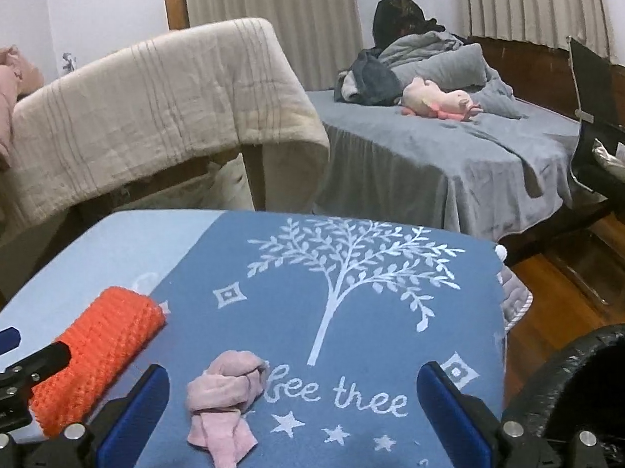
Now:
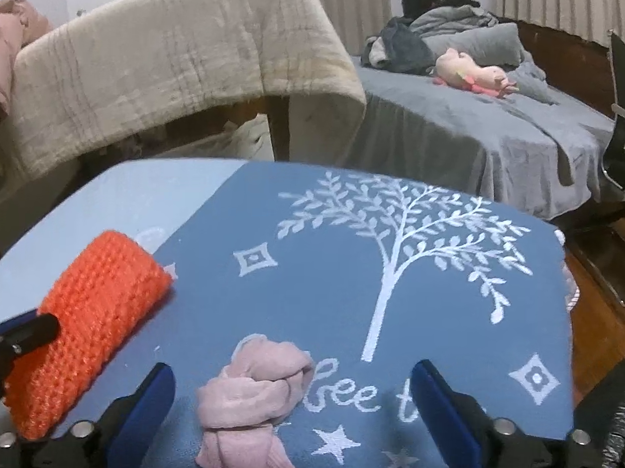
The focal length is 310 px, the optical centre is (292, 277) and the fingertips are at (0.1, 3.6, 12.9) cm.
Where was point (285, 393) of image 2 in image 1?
[246, 385]
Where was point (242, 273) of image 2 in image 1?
[220, 306]
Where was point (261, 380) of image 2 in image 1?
[228, 376]
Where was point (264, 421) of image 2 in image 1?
[233, 405]
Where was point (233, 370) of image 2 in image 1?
[211, 371]
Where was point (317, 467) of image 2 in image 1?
[274, 441]
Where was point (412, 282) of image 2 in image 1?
[351, 305]
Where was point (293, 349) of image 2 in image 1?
[251, 355]
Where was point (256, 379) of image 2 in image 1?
[225, 375]
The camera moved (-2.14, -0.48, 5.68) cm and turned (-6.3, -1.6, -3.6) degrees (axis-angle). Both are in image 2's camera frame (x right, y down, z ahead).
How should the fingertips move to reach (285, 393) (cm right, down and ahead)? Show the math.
Match in image 1: (246, 385)
Lens distortion: small
Without the rotation = (246, 385) rotated by (6.3, 1.6, 3.6) degrees = (251, 345)
Disparity in y = 345 - 393 = -48 px
Pixels from centre = 345 - 277 = 68 px
Depth = (focal length · move down - pixels from centre · move ahead) / disparity = (310 · (-0.48) - 68 · 5.68) / (-48) = (-148.8 - 386.24) / (-48) = -535.04 / (-48) = 11.1 cm
Right of the camera ≈ -0.3 cm
Down from the camera ≈ 4.4 cm
From the fingertips = (right, down, depth) - fingertips = (-0.3, 4.4, 11.1) - (0.1, 3.6, 12.9) = (-0.4, 0.8, -1.8) cm
Is that point where the fingertips would close? yes
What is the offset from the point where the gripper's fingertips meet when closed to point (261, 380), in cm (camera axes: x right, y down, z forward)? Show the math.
Match in image 1: (228, 376)
Lens distortion: small
Without the rotation = (228, 376) rotated by (6.3, 1.6, 3.6) degrees = (234, 335)
Disparity in y = 335 - 380 = -45 px
Pixels from centre = 335 - 277 = 58 px
Depth = (focal length · move down - pixels from centre · move ahead) / disparity = (310 · (-0.48) - 58 · 5.68) / (-45) = (-148.8 - 329.44) / (-45) = -478.24 / (-45) = 10.6 cm
Right of the camera ≈ -1.1 cm
Down from the camera ≈ 3.7 cm
From the fingertips = (right, down, depth) - fingertips = (-1.1, 3.7, 10.6) - (0.1, 3.6, 12.9) = (-1.2, 0.1, -2.3) cm
Is that point where the fingertips would close? yes
